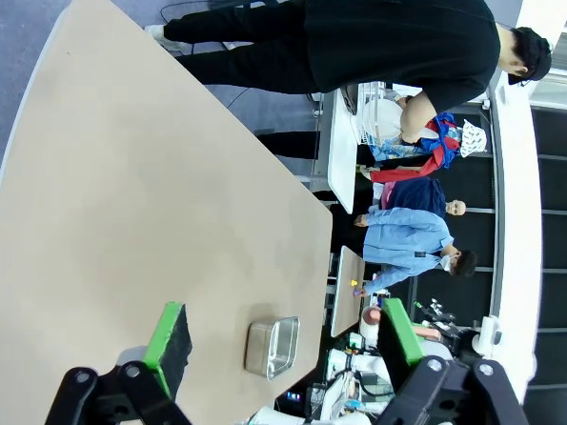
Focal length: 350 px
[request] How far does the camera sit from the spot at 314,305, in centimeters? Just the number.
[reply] 114.4
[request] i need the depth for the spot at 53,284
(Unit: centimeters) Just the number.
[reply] 26.9
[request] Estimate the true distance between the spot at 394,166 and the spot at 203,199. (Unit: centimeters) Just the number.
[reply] 180.1
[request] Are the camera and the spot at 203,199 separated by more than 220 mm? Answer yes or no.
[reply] yes
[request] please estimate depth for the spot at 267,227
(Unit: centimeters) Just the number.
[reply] 73.6
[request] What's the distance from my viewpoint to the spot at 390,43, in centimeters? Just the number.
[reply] 93.6
